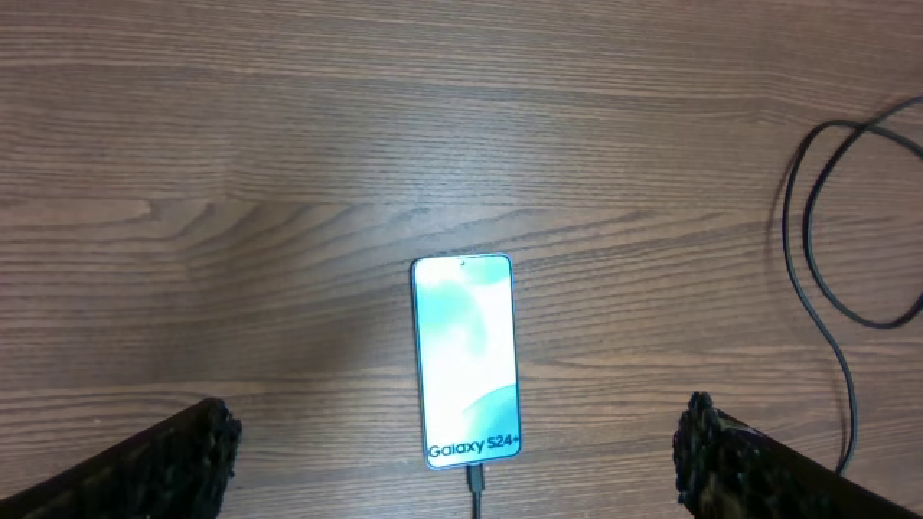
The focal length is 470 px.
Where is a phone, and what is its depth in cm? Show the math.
Position in the image: (463, 283)
Endpoints: (460, 257), (473, 462)
Apparent size = √((473 - 460)² + (462 - 257)²) = 205 px
Physical size ≈ 15.6 cm
Depth = focal length · physical size / apparent size = 470 · 15.6 / 205 = 35.8 cm
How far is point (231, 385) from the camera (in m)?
0.324
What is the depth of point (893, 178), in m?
0.446
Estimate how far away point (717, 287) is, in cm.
40.6
